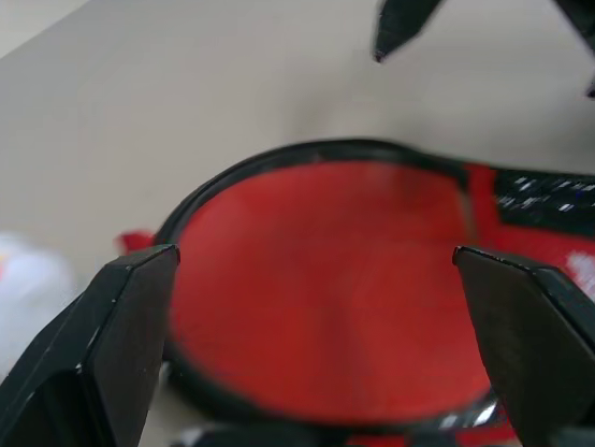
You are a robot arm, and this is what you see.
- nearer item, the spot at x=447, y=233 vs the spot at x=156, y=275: The spot at x=156, y=275.
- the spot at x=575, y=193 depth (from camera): 20.9 centimetres.
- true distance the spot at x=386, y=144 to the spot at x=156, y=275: 20.2 centimetres.
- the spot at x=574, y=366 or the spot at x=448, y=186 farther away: The spot at x=448, y=186.
